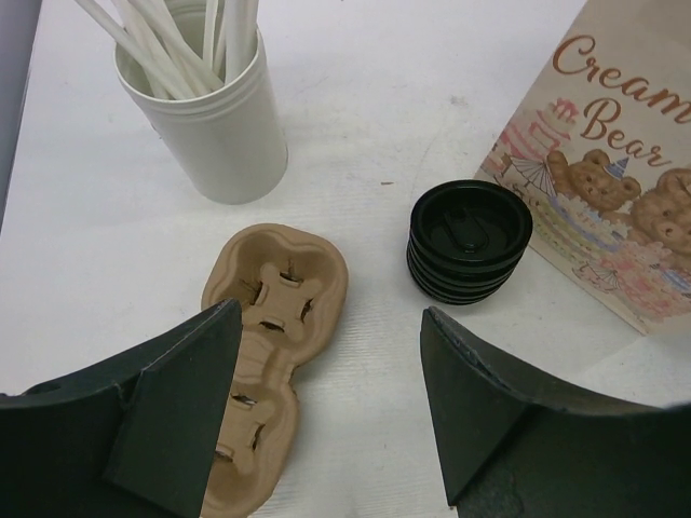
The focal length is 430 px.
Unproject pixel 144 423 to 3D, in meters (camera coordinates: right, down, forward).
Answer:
(-0.038, 0.030, 0.080)

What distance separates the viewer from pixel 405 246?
1.339 feet

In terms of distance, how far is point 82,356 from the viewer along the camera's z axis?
14.96 inches

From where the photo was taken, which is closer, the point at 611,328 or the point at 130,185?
the point at 611,328

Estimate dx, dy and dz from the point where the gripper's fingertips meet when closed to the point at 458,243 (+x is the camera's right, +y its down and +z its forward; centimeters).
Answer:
(9.4, -3.3, 18.1)

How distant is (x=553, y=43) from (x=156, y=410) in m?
0.567

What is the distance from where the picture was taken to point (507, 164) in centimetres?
34.4

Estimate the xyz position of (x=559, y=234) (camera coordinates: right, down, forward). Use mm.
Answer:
(182, -25, 355)

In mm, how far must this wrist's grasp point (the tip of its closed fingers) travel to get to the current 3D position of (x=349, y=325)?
239

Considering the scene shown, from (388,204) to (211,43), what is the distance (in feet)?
0.685

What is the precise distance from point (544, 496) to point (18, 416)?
7.1 centimetres

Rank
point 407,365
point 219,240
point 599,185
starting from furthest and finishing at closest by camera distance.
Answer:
point 219,240
point 407,365
point 599,185

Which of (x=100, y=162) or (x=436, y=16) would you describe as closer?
(x=100, y=162)

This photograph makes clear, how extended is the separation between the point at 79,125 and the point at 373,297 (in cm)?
37.2

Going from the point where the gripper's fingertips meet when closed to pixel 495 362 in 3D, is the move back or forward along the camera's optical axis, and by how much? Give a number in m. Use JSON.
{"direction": "back", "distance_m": 0.057}

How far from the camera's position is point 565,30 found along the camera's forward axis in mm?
492

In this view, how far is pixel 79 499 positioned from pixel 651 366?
1.436ft

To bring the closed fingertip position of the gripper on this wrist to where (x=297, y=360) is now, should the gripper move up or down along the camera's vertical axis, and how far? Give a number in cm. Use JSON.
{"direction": "down", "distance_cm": 5.4}

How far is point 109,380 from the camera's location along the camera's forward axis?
7.9 centimetres

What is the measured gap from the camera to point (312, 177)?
435 mm

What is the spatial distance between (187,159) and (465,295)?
0.259 metres

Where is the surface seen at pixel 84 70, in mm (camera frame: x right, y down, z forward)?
(-299, -223, 484)

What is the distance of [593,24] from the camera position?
0.747 feet

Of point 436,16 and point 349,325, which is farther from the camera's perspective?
point 436,16

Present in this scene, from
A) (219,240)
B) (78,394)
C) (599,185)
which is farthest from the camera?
(219,240)

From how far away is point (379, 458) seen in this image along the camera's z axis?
1.144ft

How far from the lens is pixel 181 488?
99 mm
